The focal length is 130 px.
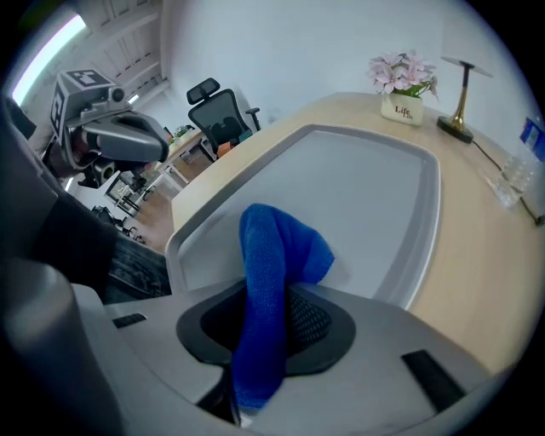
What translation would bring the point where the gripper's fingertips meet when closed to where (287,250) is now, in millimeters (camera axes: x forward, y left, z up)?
(1, -22, 23)

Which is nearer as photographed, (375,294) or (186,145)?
(375,294)

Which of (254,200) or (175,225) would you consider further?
(175,225)

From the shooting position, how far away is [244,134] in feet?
3.981

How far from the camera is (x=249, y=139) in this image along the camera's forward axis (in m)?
0.398

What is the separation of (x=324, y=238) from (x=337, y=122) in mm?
349

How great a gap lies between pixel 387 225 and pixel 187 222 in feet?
0.887

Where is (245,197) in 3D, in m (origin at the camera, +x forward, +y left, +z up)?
(0.201, 0.038, 0.031)

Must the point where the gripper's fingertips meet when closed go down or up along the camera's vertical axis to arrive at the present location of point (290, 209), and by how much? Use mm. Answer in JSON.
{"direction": "up", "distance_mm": 62}

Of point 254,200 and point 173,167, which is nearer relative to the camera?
point 254,200

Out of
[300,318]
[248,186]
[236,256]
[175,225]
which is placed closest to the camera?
[300,318]

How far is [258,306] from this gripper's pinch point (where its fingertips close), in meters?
0.032

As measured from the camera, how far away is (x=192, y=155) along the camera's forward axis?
344.6 centimetres

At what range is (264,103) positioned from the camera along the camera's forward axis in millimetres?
1013

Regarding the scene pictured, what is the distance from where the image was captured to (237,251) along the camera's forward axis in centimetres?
15.1

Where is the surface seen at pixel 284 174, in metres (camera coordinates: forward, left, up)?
(0.198, -0.024, 0.066)

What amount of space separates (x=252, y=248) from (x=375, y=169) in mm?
188

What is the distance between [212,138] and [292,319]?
157.5cm

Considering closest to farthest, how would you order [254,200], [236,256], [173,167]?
1. [236,256]
2. [254,200]
3. [173,167]

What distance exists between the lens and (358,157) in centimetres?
16.4

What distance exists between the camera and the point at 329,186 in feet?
0.510

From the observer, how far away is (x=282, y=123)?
1.294ft

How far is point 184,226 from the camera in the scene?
192mm

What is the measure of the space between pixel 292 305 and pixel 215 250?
12.3 cm

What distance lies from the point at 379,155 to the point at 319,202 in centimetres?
13.5

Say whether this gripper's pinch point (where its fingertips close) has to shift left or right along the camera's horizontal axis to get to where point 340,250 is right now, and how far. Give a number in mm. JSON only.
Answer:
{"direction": "right", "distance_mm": 73}

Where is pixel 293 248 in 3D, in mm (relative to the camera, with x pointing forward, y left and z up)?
(109, -21, -28)
